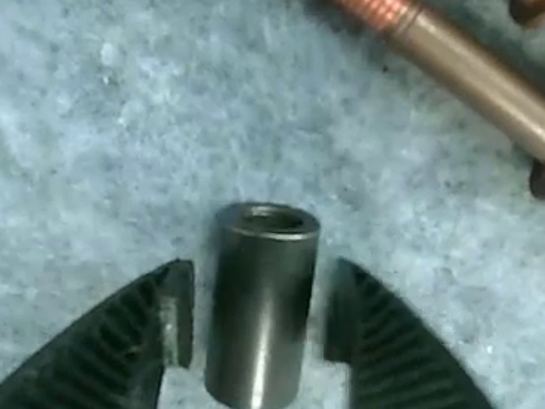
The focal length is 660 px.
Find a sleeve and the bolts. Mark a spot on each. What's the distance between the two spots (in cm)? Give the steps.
Sleeve: pixel (262, 324), depth ~ 11.2 cm
Bolts: pixel (451, 83), depth ~ 11.0 cm
Offset in the image plane ~ 5.1 cm
Depth offset = 11.2 - 11.0 = 0.2 cm
Total distance = sqrt(offset in the image plane**2 + depth offset**2) = sqrt(5.1**2 + 0.2**2) = 5.1 cm
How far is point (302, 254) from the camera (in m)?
0.11
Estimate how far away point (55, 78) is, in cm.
11.8
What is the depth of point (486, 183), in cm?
12.3
